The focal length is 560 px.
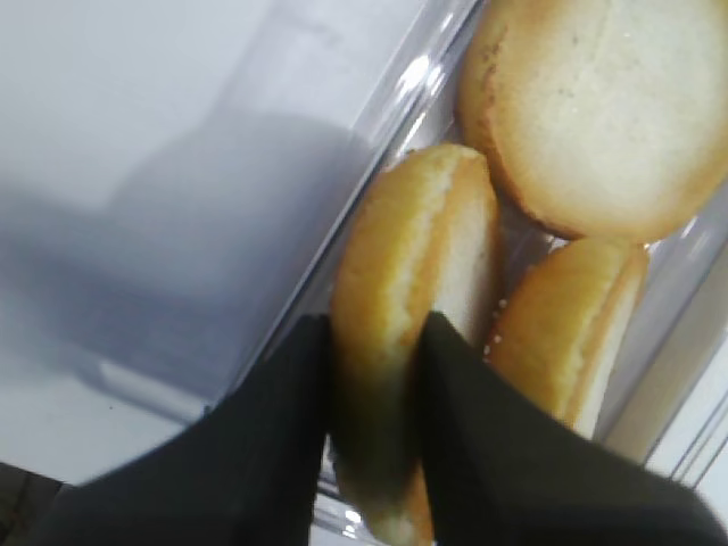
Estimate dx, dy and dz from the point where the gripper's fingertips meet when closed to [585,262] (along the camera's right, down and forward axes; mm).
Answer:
(51, -24, 10)

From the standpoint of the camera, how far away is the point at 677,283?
209mm

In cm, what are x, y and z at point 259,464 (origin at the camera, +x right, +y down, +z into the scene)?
(-1.2, 2.5, 6.3)

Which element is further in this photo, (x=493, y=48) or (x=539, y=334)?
(x=493, y=48)

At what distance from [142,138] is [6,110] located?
0.03m

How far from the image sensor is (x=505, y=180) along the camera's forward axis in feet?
0.53

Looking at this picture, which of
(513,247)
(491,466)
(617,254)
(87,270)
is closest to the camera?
(491,466)

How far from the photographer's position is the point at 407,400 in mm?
102

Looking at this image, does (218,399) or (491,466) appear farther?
(218,399)

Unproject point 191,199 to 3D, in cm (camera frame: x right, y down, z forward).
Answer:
(-5.1, -1.4, 16.4)

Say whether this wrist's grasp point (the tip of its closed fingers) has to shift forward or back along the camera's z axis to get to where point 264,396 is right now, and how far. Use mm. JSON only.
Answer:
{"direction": "back", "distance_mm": 38}

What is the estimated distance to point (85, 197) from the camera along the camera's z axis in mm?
158

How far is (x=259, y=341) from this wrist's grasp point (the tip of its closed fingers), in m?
0.07

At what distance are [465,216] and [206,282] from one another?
0.282 feet

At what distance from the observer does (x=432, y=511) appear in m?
0.10

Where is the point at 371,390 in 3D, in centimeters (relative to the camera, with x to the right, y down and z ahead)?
(0.1, 2.6, 10.1)

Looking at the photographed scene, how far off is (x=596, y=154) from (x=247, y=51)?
106 millimetres

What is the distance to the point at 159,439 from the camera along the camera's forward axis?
0.18 meters

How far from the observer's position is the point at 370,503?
0.358 feet

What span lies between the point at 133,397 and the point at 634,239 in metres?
0.16

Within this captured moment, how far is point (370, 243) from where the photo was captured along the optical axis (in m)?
0.11

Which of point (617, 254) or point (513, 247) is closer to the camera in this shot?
point (617, 254)

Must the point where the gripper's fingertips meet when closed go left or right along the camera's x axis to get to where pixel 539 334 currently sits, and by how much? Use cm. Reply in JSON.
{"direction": "right", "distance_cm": 3.7}

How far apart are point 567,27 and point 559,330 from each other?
8.7 centimetres

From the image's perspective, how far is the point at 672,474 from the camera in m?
0.23

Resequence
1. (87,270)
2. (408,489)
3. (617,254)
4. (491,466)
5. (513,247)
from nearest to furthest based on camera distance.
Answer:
(491,466)
(408,489)
(617,254)
(87,270)
(513,247)

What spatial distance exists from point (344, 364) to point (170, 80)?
0.10 meters
